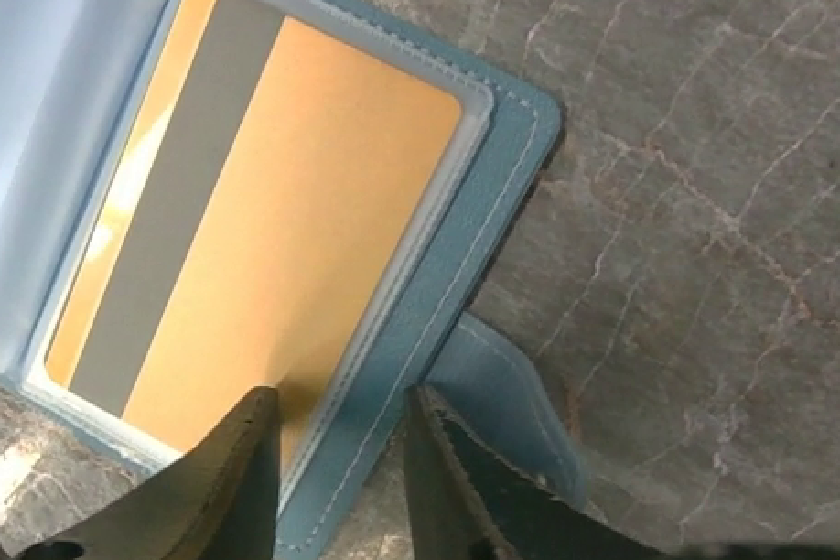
Which side should I shove the wallet from, right or left, so it slides out of the frame across the closer side edge?

Right.

With pixel x growing to the right, is the x of the gold-brown card at (x=291, y=134) minus the x of the wallet positive or negative?

Positive.

A person stands in front of the camera, facing it. Which of their hands, right or left, is farther from the gold-brown card at (x=291, y=134)?

Left.

